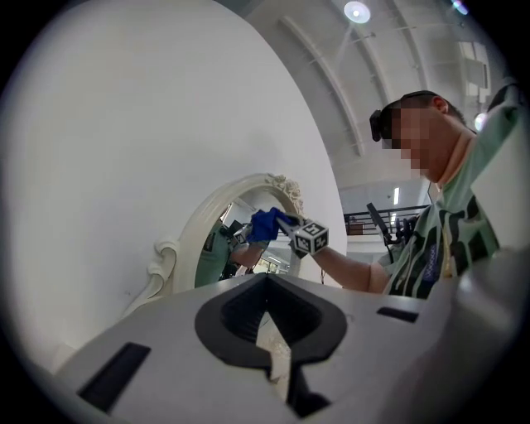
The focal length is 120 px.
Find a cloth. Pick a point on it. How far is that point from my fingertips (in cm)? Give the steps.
Where the fingertips would meet: at (273, 269), depth: about 11.0 cm
Cloth: at (266, 227), depth: about 43.5 cm
Ahead = object depth - fingertip depth = 43.5 - 11.0 = 32.5 cm
Right of the fingertips: about -0.5 cm
Down from the fingertips: about 0.0 cm
Total distance = sqrt(ahead^2 + right^2 + down^2) = sqrt(32.5^2 + (-0.5)^2 + 0.0^2) = 32.5 cm
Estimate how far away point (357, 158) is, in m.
4.70
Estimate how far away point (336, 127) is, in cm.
411.6
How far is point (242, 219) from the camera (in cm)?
41.6
